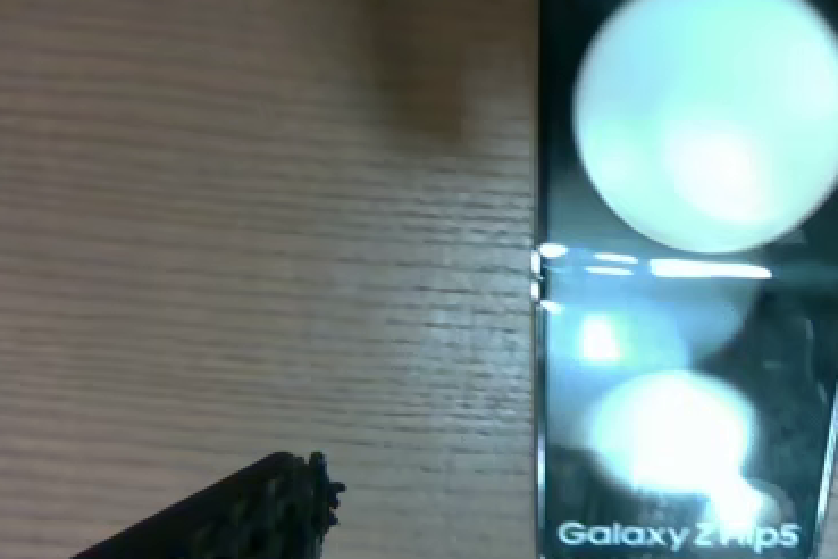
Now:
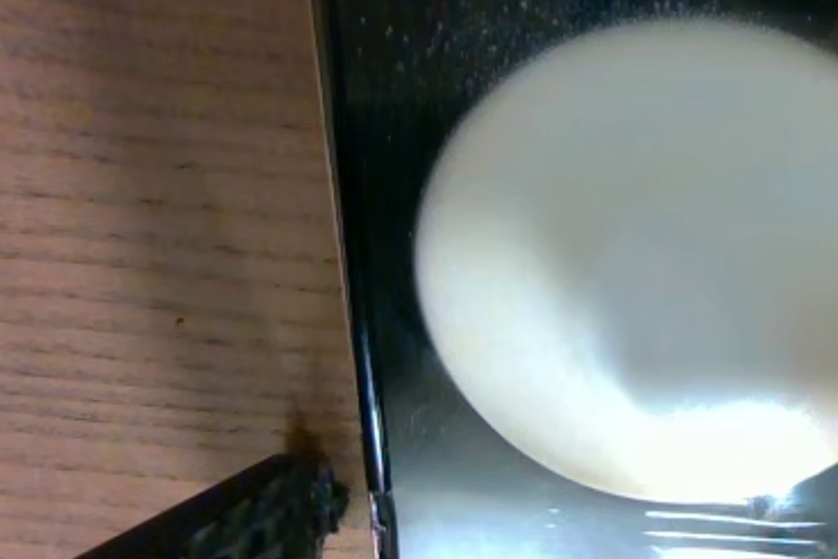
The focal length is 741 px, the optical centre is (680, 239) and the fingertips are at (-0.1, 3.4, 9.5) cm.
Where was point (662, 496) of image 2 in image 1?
[699, 248]
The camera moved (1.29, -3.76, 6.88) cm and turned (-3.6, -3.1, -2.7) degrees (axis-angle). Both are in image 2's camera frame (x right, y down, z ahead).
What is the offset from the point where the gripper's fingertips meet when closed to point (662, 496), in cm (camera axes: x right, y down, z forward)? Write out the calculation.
In image 1: (699, 248)
Lens distortion: small
With the camera's turn undone = (699, 248) rotated by (3.6, 3.1, 2.7) degrees = (740, 203)
Disparity in y = 203 - 496 = -293 px
Pixels from centre = 203 - 239 = -36 px
Depth = (focal length · move down - pixels from centre · move ahead) / disparity = (741 · (-3.76) - (-36) · 6.88) / (-293) = (-2786.16 - (-247.68)) / (-293) = -2538.48 / (-293) = 8.7 cm
Right of the camera = (x - centre x) · depth / focal length = (662 - 680) · 8.7 / 741 = -0.2 cm
Down from the camera = (y - centre y) · depth / focal length = (496 - 239) · 8.7 / 741 = 3.0 cm
Offset = (right, down, depth) - fingertips = (-0.2, 3.0, 8.7) - (-0.1, 3.4, 9.5) = (-0.1, -0.4, -0.8) cm
Between the fingers? yes
